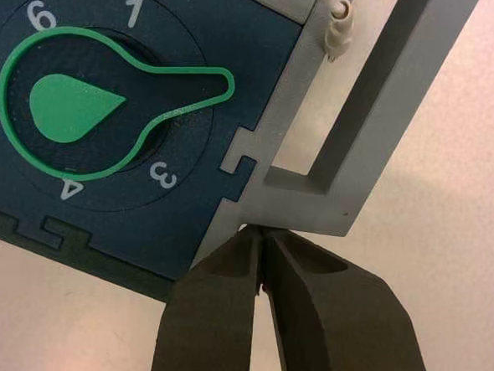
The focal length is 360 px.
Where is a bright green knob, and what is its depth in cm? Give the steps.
Position in the image: (94, 104)
Opposite edges: (59, 142), (83, 82)
Size in the image = √((83 - 59)² + (142 - 82)²) = 65 px
Real size ≈ 2.1 cm
Distance from the camera = focal length × real size / size in the image = 360 × 2.1 / 65 = 11.6 cm
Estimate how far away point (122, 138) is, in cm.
11.4
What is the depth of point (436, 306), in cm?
23.4
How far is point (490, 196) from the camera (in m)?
0.218
